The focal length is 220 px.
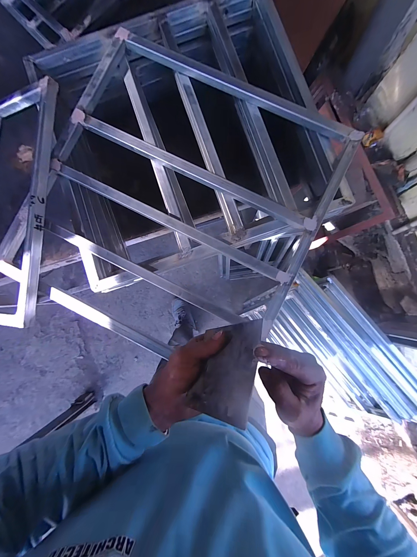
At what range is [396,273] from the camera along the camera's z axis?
99.1 cm

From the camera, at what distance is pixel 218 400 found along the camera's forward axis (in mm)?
240

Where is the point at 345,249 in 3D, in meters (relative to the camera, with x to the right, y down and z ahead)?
(0.712, -0.148, 1.138)

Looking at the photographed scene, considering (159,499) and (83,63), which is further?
(83,63)

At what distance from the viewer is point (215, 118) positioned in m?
0.580

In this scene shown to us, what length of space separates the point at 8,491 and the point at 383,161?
117.0 cm

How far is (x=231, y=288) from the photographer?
4.414ft

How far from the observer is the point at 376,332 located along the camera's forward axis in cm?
77.2

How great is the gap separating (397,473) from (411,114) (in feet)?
5.539

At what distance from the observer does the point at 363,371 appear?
0.783 m

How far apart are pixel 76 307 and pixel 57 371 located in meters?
1.251

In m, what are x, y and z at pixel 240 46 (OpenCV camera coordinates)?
(0.090, -0.646, 0.610)

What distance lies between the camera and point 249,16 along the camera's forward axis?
0.517 meters

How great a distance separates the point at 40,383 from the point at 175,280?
40.61 inches

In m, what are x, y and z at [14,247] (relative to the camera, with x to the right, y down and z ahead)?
(-0.393, -0.062, 0.444)

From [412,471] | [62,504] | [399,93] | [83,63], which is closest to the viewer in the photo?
[62,504]

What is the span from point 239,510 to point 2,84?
1.148 metres

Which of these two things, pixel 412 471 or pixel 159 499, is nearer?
pixel 159 499

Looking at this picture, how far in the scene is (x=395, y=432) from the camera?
118.4cm

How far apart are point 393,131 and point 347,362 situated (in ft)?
2.668

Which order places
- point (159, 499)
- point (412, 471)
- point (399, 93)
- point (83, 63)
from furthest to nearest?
point (412, 471) > point (399, 93) > point (83, 63) > point (159, 499)

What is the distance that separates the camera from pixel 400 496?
3.869 ft

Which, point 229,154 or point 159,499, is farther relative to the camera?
point 229,154
